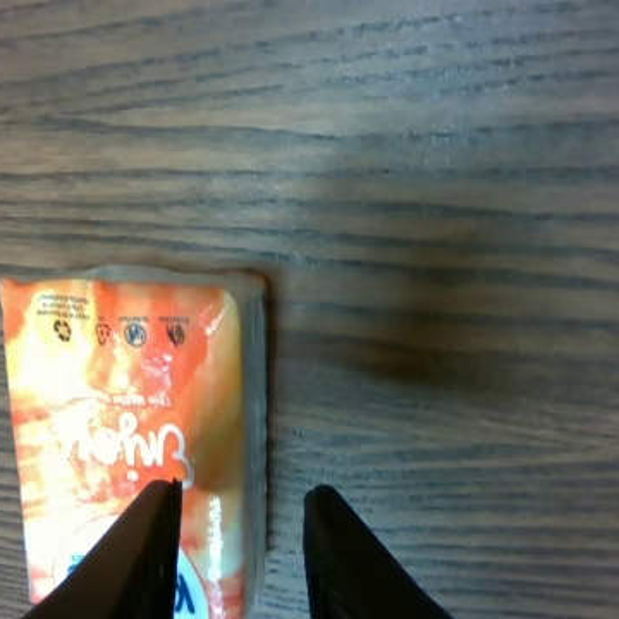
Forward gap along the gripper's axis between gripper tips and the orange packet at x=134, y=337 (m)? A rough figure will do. 0.02 m
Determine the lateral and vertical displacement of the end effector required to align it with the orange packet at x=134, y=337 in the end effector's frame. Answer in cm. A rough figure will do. Left by 2 cm, up by 2 cm
